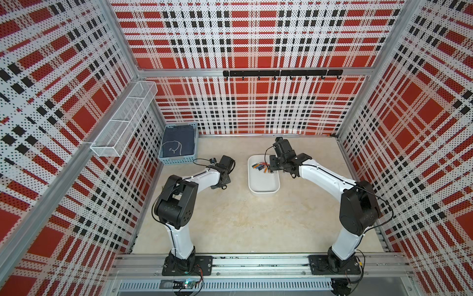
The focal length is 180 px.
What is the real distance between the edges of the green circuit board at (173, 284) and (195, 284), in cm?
11.3
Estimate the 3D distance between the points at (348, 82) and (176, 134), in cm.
106.5
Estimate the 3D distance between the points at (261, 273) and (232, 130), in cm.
85.7
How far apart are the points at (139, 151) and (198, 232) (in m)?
0.521
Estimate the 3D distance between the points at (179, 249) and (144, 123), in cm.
72.5
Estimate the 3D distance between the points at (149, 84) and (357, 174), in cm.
126.3
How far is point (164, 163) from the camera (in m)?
1.071
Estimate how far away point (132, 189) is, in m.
0.888
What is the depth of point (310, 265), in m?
0.747
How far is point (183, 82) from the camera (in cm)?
97.4
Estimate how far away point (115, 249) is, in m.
0.771
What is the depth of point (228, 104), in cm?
110.2
